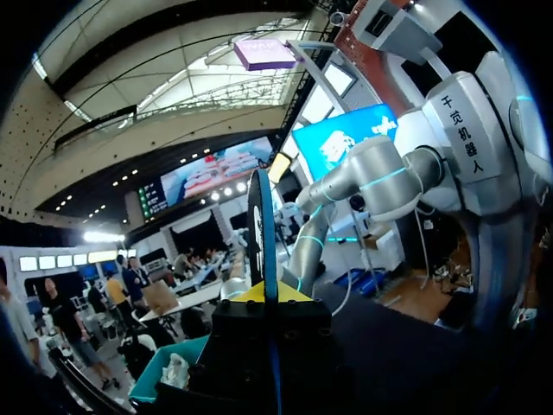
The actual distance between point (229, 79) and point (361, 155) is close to 625 cm.
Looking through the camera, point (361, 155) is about 32 cm away.
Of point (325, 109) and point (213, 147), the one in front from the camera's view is point (325, 109).
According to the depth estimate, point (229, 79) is 466 cm from the camera.
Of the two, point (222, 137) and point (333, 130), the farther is point (222, 137).
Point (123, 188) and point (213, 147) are 405 cm apart.
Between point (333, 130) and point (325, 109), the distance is 203 cm.
